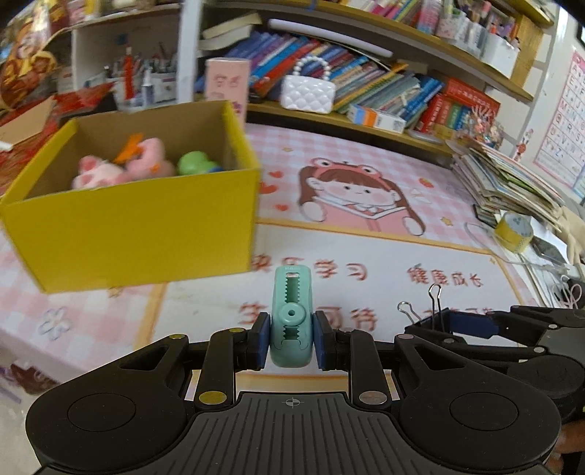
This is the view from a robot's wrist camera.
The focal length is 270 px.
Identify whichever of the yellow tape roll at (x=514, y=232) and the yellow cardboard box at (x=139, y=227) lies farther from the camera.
the yellow tape roll
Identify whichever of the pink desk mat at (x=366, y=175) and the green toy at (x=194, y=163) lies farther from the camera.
the pink desk mat
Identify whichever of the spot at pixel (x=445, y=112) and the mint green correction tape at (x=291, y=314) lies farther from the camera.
the spot at pixel (x=445, y=112)
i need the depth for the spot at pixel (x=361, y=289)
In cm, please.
about 28.8 cm
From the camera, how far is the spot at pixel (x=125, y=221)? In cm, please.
about 18.1 cm
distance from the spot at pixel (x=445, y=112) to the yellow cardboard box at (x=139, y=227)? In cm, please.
about 85.4 cm
